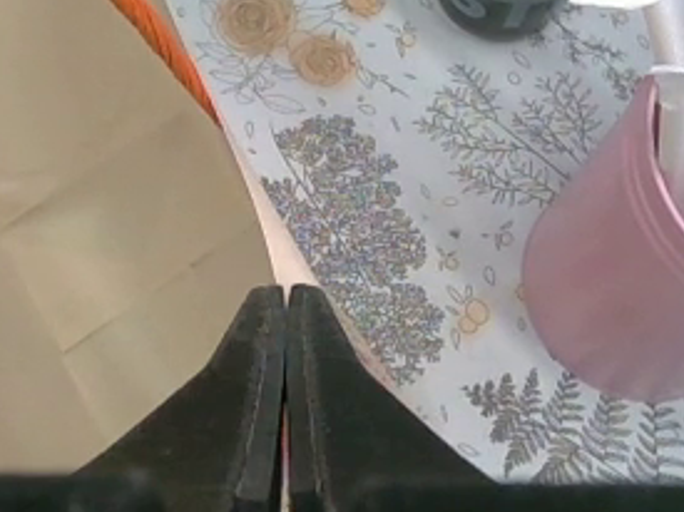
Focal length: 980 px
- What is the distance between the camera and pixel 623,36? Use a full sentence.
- Seen from the camera, pixel 623,36 lies at a depth of 487 mm.
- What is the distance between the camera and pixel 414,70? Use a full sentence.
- Seen from the camera, pixel 414,70 lies at a depth of 474 mm.
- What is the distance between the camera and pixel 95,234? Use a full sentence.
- Seen from the camera, pixel 95,234 lies at a depth of 355 mm.
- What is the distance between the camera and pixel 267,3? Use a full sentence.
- Seen from the camera, pixel 267,3 lies at a depth of 480 mm.
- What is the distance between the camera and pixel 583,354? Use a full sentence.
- Seen from the camera, pixel 583,354 lies at a depth of 411 mm.
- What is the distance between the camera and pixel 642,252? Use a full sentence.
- Seen from the camera, pixel 642,252 lies at a depth of 318 mm.
